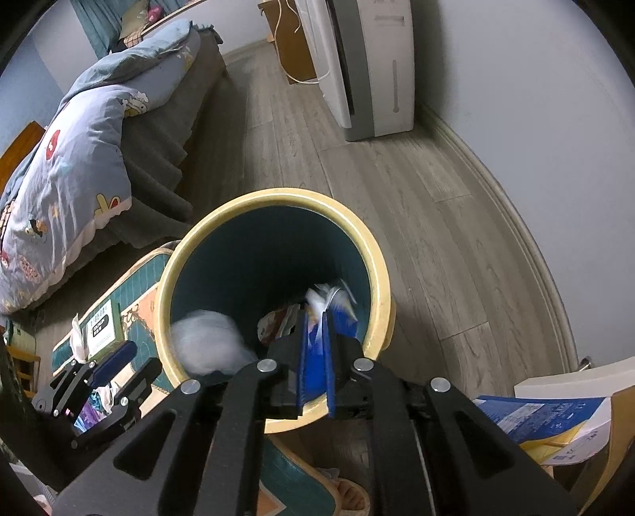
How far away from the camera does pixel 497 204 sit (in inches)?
17.47

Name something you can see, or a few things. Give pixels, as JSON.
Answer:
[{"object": "pale wall", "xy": [535, 99]}]

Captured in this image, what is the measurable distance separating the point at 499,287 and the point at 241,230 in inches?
19.94

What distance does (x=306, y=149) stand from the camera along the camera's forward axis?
0.71 m

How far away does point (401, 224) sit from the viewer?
52.6cm

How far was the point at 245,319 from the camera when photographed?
412 mm

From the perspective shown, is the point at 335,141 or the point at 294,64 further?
the point at 294,64

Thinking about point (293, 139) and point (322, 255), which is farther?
point (293, 139)

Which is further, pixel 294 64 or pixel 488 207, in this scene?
pixel 294 64

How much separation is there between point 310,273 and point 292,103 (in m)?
0.85

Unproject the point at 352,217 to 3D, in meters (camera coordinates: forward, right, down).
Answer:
(0.238, 0.037, -0.042)

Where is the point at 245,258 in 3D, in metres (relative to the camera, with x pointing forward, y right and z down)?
(0.345, -0.099, -0.003)

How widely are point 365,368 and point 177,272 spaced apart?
10.46 inches

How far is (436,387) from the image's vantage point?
0.207 ft

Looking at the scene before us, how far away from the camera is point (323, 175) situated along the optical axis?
2.112ft

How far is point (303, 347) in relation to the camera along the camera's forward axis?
0.310 ft

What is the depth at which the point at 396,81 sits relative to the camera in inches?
20.12

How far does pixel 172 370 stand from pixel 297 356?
198mm
